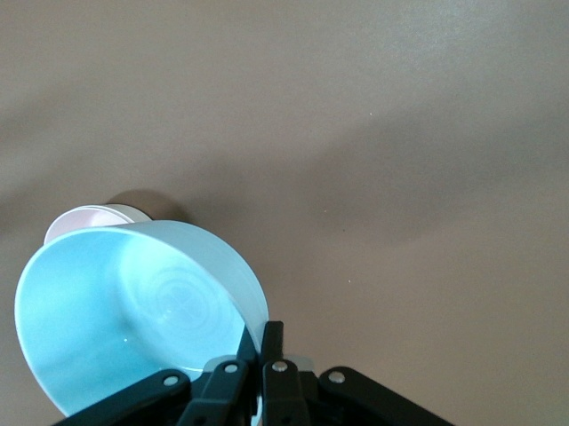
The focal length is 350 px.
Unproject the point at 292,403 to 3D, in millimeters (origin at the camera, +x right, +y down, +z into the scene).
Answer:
(2, 51, 92)

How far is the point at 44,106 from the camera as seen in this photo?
347 mm

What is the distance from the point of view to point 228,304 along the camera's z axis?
18.3cm

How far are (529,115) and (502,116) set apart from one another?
23mm

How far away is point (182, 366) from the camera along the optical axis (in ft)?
0.621

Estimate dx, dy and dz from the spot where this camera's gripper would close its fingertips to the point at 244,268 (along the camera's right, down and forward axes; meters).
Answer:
(-0.008, -0.035, -0.005)

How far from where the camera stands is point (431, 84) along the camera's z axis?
0.309m

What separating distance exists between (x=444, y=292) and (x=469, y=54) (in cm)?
23.4

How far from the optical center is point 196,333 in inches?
7.40

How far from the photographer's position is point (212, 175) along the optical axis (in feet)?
1.160

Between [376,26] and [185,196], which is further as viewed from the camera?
[185,196]

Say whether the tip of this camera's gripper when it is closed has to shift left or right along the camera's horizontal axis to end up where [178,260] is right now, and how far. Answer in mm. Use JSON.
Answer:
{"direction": "left", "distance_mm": 46}

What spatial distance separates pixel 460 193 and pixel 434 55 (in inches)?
5.18

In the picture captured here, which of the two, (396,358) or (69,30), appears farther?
(396,358)

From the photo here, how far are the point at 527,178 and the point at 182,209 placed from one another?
345 mm

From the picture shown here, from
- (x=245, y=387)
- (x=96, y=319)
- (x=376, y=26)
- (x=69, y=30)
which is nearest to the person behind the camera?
(x=245, y=387)

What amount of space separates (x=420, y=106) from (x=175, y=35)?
0.237 metres

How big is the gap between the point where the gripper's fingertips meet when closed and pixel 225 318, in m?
0.031

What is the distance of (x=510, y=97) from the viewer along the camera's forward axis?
30.5cm

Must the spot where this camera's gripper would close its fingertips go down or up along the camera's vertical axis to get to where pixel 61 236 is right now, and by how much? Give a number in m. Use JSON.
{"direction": "up", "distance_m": 0.051}

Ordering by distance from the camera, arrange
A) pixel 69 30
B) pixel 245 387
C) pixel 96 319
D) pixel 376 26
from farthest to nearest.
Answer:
pixel 69 30 > pixel 376 26 > pixel 96 319 > pixel 245 387

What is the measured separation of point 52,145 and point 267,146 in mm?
229

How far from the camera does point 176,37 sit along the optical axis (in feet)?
1.043

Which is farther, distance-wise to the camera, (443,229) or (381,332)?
(381,332)

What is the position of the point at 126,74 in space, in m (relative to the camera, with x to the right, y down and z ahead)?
(-0.155, -0.136, 0.331)

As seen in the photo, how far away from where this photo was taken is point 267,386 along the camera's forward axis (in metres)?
0.105

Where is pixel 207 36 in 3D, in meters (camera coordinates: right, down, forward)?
(-0.073, -0.164, 0.315)
